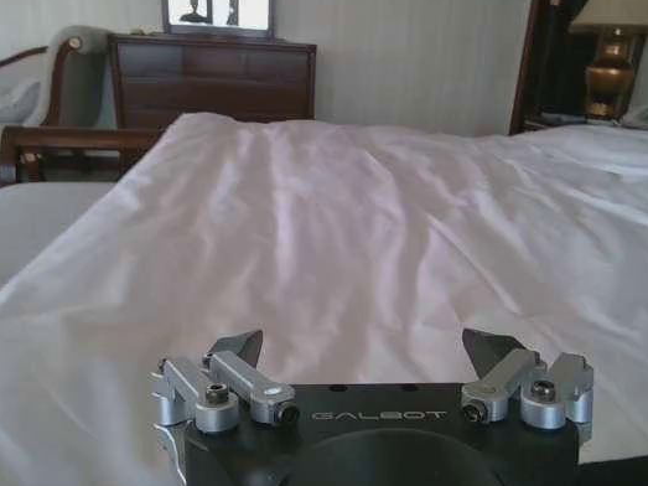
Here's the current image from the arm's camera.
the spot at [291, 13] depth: 318.6 centimetres
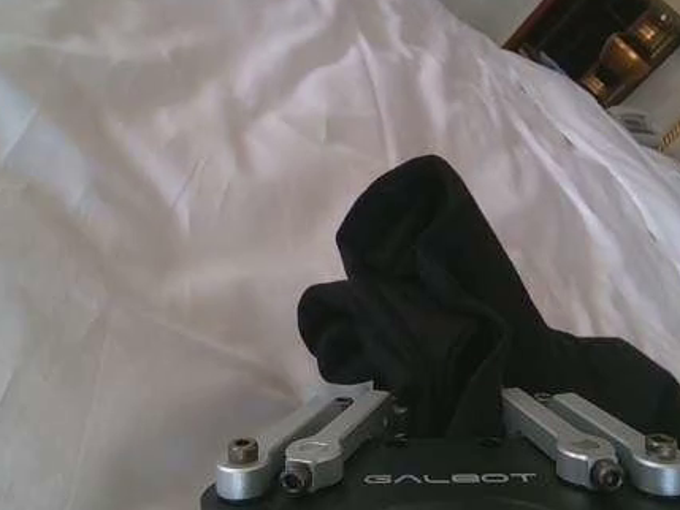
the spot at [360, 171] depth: 41.4 centimetres
